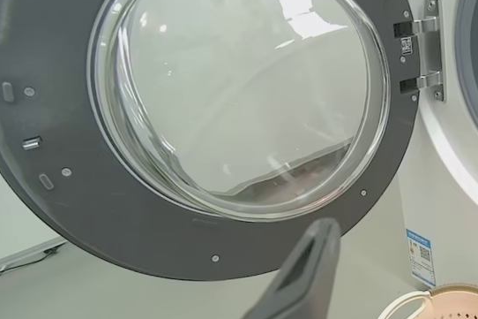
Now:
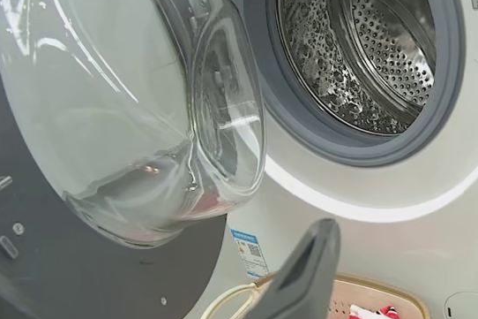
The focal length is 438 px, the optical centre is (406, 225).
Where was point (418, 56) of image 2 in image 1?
out of view
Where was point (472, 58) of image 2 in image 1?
out of view
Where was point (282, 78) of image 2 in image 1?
out of view
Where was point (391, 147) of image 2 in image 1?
out of view
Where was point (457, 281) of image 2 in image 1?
out of view
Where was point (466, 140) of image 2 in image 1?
out of view
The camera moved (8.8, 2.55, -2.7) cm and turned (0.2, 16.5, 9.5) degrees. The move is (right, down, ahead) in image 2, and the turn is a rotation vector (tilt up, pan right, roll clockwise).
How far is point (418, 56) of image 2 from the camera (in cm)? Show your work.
Match in image 1: out of view, so can't triangulate
Depth by eye ≈ 83.3 cm
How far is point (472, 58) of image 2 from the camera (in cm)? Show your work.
Match in image 1: out of view, so can't triangulate
Depth by eye ≈ 44.3 cm
